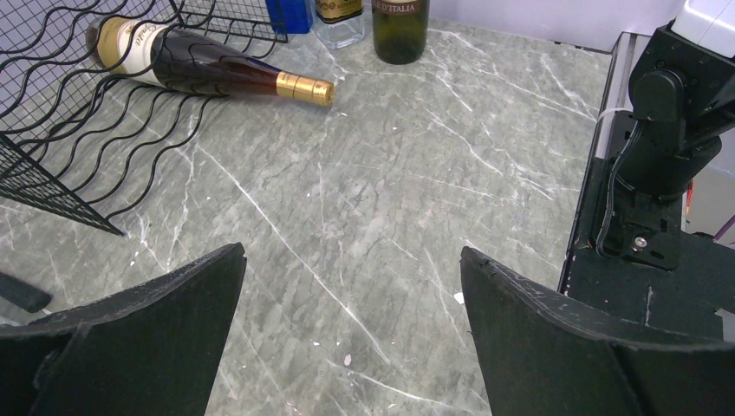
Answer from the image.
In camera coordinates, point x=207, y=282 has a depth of 4.5 inches.
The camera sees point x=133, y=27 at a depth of 17.7 inches.
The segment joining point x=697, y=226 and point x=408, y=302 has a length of 11.1 inches.
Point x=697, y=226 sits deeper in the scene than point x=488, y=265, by 9.0 inches.
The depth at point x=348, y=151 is 16.8 inches.
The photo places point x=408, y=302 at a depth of 12.5 inches.
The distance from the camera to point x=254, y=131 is 17.8 inches.
